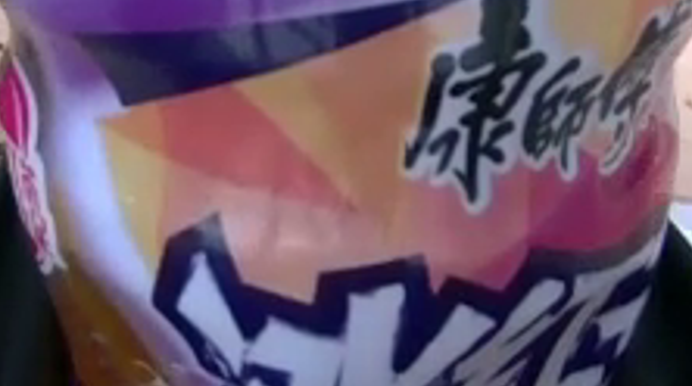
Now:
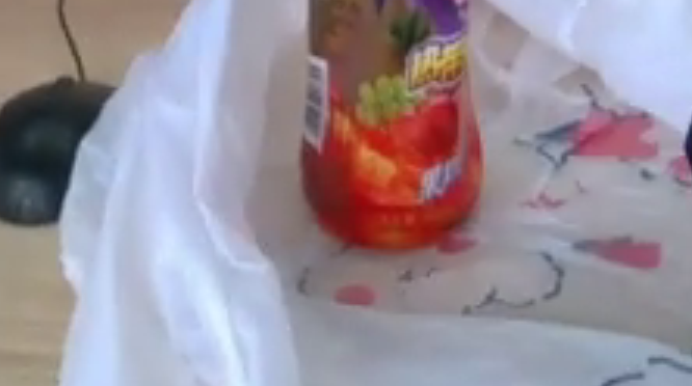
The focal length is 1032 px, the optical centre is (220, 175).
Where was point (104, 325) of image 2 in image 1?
out of view
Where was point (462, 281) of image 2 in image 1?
out of view
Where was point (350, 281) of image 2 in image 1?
out of view
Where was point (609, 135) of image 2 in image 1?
out of view
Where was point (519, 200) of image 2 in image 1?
out of view
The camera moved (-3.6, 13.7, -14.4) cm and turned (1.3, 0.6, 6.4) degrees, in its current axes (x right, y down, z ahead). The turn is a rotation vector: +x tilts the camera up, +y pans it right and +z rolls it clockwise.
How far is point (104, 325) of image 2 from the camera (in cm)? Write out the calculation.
Same point in image 1: out of view, so can't triangulate
Depth ~ 28.1 cm
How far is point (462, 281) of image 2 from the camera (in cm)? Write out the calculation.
Same point in image 1: out of view, so can't triangulate
Depth ~ 34.7 cm
